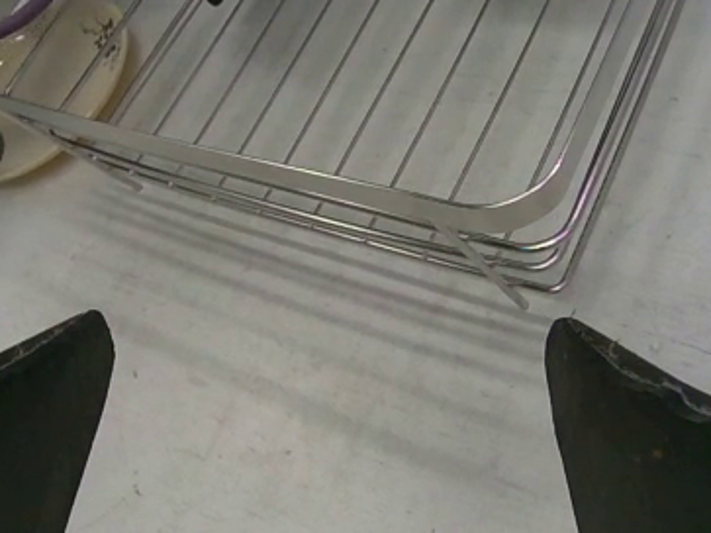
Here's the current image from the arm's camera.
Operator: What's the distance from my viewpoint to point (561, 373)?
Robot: 14.3 centimetres
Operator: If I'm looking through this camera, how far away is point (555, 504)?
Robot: 27.2 centimetres
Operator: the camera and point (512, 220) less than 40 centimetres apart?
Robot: yes
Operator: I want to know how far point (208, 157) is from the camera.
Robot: 26.7 centimetres
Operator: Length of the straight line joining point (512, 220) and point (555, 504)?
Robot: 11.8 centimetres
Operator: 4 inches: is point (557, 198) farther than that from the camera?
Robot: yes
